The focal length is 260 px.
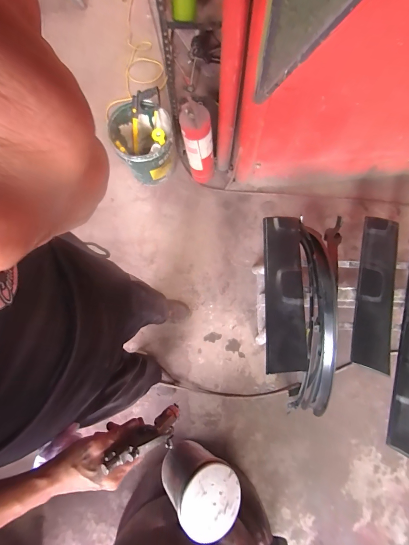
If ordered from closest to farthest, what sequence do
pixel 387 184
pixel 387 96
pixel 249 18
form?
1. pixel 249 18
2. pixel 387 96
3. pixel 387 184

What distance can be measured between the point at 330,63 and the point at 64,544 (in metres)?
2.04

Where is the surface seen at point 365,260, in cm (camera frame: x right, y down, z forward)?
(61.5, -4.5, 99.1)

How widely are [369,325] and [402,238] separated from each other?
76.6 centimetres

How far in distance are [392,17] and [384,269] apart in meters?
0.76

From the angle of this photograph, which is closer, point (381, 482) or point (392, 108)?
point (392, 108)

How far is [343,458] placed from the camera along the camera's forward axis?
1146mm

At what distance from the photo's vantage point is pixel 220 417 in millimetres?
1194

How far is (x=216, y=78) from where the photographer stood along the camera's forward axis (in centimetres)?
118.0

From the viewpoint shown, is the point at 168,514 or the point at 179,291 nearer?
the point at 168,514

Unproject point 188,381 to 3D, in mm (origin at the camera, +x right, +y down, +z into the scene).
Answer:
(-75, 520, 1237)

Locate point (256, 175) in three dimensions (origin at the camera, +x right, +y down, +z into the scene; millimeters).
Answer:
(270, -504, 1338)

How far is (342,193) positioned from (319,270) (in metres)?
0.69

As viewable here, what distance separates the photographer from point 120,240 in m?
1.41

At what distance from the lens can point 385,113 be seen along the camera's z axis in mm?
1032

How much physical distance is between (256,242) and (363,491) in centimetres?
121.0

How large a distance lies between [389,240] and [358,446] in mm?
929

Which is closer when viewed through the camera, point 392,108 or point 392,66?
point 392,66

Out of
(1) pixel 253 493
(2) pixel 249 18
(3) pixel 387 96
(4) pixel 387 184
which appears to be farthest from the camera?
(4) pixel 387 184

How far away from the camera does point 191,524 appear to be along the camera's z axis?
298 millimetres

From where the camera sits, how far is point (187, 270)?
4.538 ft

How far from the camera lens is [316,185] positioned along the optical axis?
55.43 inches

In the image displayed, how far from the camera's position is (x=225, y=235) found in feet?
4.67
